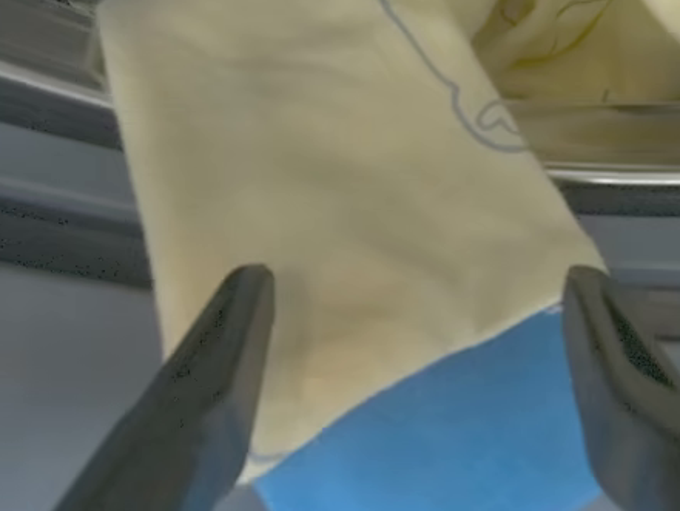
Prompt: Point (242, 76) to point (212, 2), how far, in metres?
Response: The distance is about 0.017 metres.

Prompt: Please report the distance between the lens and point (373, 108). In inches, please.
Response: 5.3 inches, roughly.

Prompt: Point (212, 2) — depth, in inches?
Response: It's roughly 5.5 inches from the lens.

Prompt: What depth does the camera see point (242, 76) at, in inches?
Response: The camera is 5.3 inches from point (242, 76).

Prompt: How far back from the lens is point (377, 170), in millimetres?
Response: Estimated at 130 millimetres.

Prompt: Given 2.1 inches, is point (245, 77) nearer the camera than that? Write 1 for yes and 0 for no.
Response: 0

